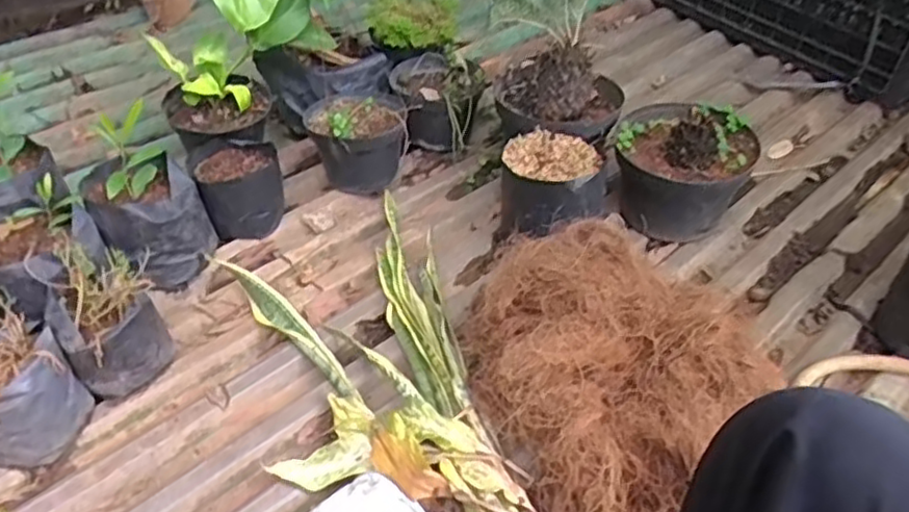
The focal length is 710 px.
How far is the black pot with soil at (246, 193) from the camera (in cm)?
112.2
